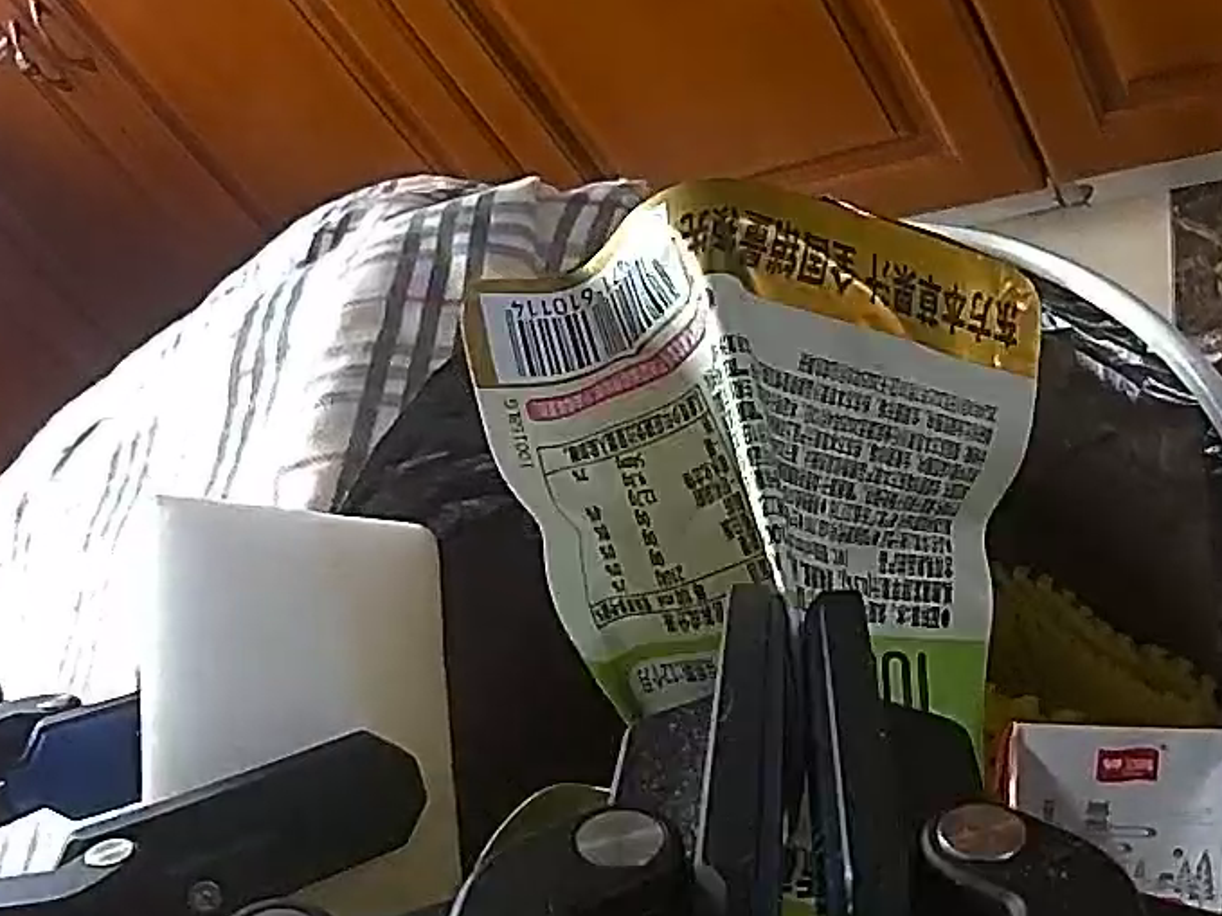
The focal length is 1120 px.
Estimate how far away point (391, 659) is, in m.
0.147
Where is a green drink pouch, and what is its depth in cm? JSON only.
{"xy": [754, 427], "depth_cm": 13.4}
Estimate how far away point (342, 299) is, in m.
0.363
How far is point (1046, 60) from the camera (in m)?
0.799
